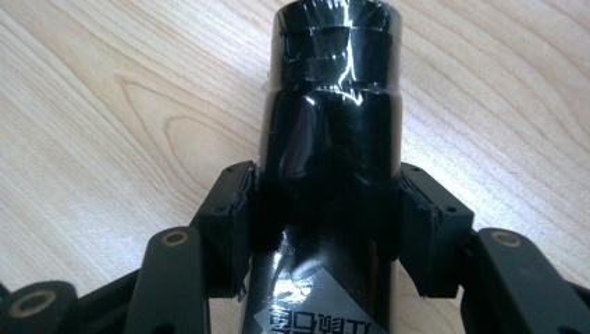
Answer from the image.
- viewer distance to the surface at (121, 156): 13 cm
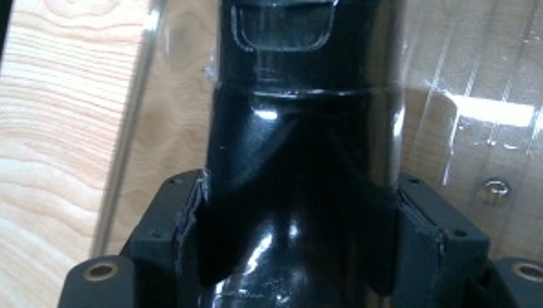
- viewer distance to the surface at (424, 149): 13 cm
